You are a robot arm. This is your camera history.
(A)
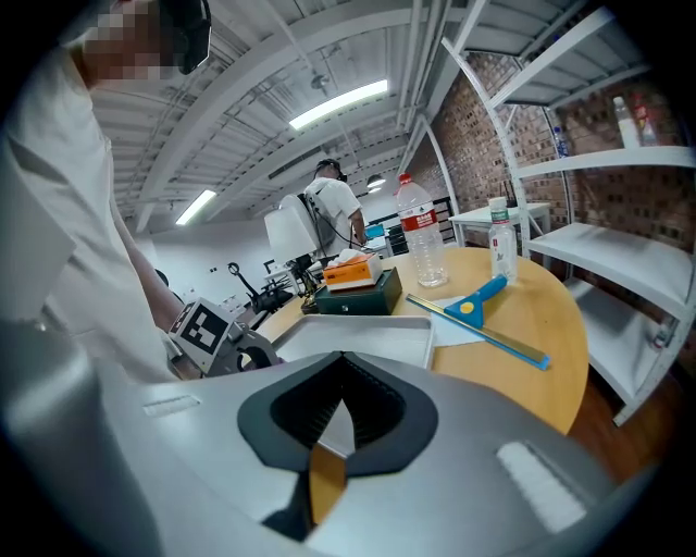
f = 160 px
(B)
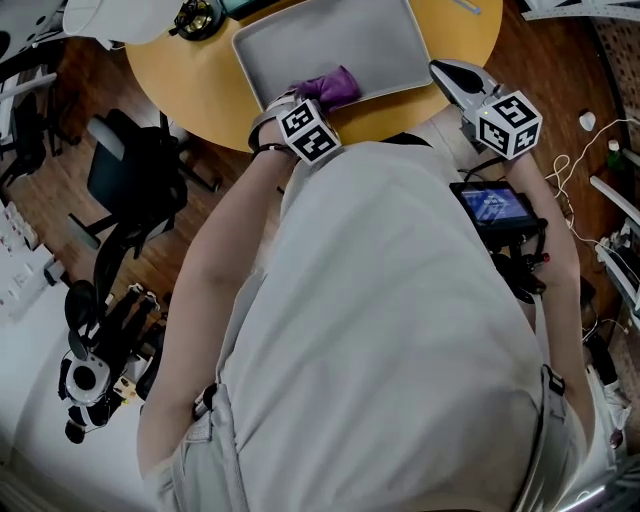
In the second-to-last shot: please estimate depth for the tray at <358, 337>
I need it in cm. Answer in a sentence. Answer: In camera coordinates, the tray at <358, 337> has a depth of 33.7 centimeters.
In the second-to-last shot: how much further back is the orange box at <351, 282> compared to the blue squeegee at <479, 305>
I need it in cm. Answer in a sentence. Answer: Compared with the blue squeegee at <479, 305>, the orange box at <351, 282> is farther from the lens by 18.8 centimeters.
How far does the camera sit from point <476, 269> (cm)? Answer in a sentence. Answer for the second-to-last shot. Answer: The distance from the camera to point <476, 269> is 41.9 centimeters.
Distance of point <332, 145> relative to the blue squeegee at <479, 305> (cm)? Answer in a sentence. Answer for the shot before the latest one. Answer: A straight line from the blue squeegee at <479, 305> to point <332, 145> would be 370.6 centimeters long.
